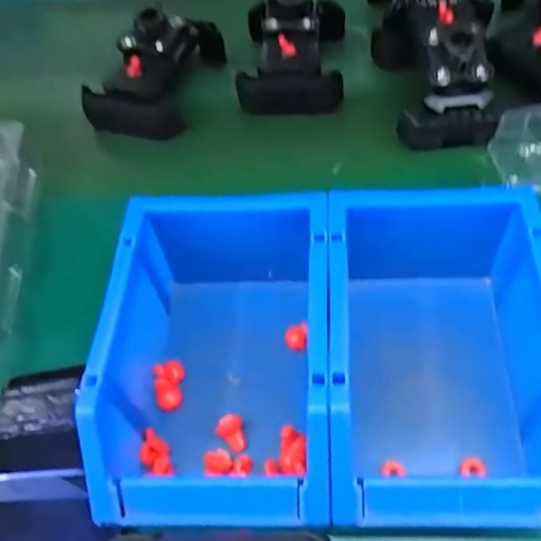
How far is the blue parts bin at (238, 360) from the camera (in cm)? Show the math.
Edges: (202, 196), (202, 526)
Physical span ≈ 19.1 cm
Span in pixels = 526 - 196 = 330 px
Focal length ≈ 580 px
Distance from the camera = focal length × physical span / span in pixels = 580 × 19.1 / 330 = 33.6 cm
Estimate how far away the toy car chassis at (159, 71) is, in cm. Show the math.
Edges: (185, 17), (112, 133)
Physical span ≈ 12.3 cm
Span in pixels = √((185 - 112)² + (133 - 17)²) = 137 px
Distance from the camera = focal length × physical span / span in pixels = 580 × 12.3 / 137 = 52.1 cm
